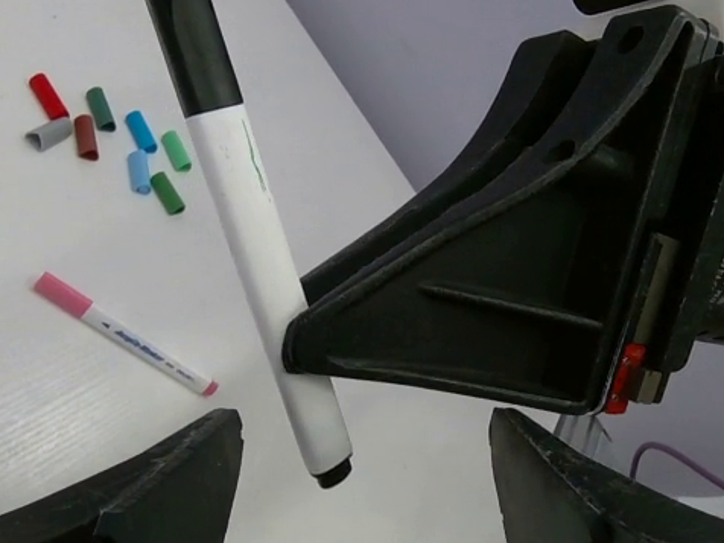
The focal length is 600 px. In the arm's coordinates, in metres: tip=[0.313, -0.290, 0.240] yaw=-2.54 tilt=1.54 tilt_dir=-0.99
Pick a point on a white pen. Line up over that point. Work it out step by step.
White pen: pixel (192, 43)
Spot straight below the gripper: (340, 430)
Gap right in the image ≈ -0.074 m
Gap up in the image ≈ 0.041 m
Image right, in the arm's axes = (cos(yaw), sin(yaw)) = (cos(-2.54), sin(-2.54)) = (-0.824, -0.566)
Image up, in the arm's axes = (-sin(yaw), cos(yaw)) = (0.566, -0.824)
Move = gap right * image right + gap up * image up = -0.074 * (-0.824, -0.566) + 0.041 * (0.566, -0.824) = (0.084, 0.008) m
New position = tip + move = (0.313, -0.290) + (0.084, 0.008) = (0.397, -0.282) m
Distance to move = sqrt(0.084^2 + 0.008^2) = 0.084 m
Lined up to begin with (within 0.02 m)? 0.084 >= 0.02, so no
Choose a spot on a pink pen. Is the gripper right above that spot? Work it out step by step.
Pink pen: pixel (53, 289)
Spot straight below the gripper: (340, 430)
Gap right in the image ≈ -0.056 m
Gap up in the image ≈ 0.157 m
Image right, in the arm's axes = (cos(yaw), sin(yaw)) = (cos(-2.54), sin(-2.54)) = (-0.824, -0.566)
Image up, in the arm's axes = (-sin(yaw), cos(yaw)) = (0.566, -0.824)
Move = gap right * image right + gap up * image up = -0.056 * (-0.824, -0.566) + 0.157 * (0.566, -0.824) = (0.135, -0.098) m
New position = tip + move = (0.313, -0.290) + (0.135, -0.098) = (0.448, -0.388) m
Distance to move = sqrt(0.135^2 + (-0.098)^2) = 0.167 m
Lined up (within 0.02 m)? 0.167 >= 0.02, so no
